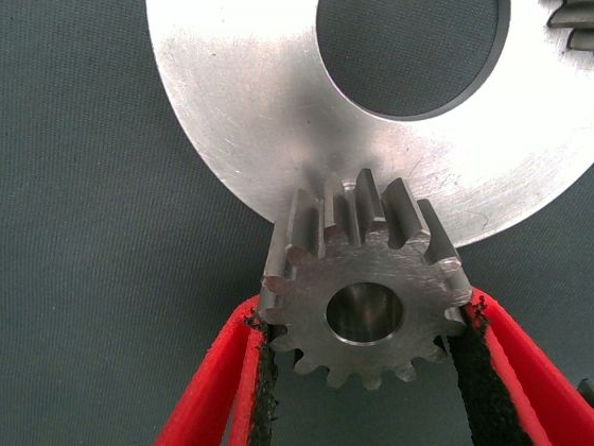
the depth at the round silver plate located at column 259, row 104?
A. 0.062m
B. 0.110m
B. 0.110m
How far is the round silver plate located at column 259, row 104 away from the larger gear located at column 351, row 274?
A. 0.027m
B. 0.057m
B. 0.057m
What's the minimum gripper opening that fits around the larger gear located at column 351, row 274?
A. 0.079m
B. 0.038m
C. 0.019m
B. 0.038m
